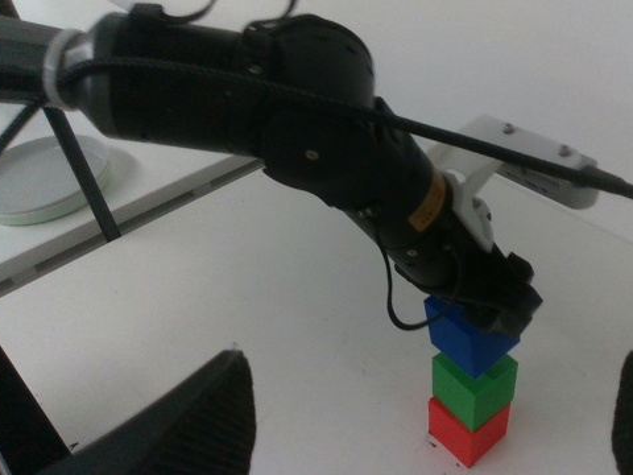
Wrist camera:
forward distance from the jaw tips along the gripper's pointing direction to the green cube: 28.6 centimetres
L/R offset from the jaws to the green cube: 4.9 centimetres to the right
